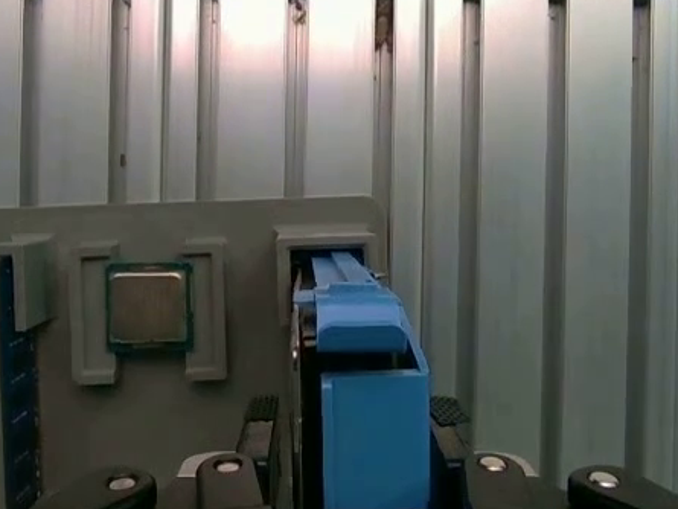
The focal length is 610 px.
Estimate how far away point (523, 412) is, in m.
0.28
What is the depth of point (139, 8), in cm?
27.4
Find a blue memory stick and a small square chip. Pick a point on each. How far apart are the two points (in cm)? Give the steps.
Blue memory stick: at (15, 384), depth ≈ 24.4 cm
Small square chip: at (150, 307), depth ≈ 25.1 cm
Gap across the image ≈ 6.1 cm
Depth gap = 25.1 − 24.4 = 0.7 cm
Total distance = √(gap across the image² + depth gap²) = √(6.1² + 0.7²) = 6.1 cm
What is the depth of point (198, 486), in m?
0.10
